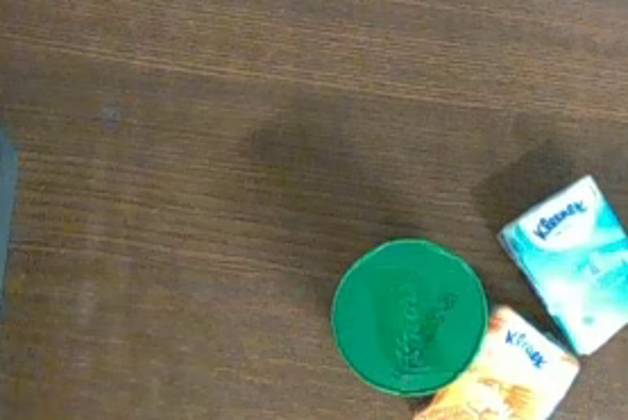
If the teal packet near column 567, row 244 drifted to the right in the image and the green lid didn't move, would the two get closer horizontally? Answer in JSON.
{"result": "no"}
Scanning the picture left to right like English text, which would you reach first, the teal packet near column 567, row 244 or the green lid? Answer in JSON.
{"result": "the green lid"}
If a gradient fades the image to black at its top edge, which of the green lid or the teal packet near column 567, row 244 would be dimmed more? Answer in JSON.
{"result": "the teal packet"}
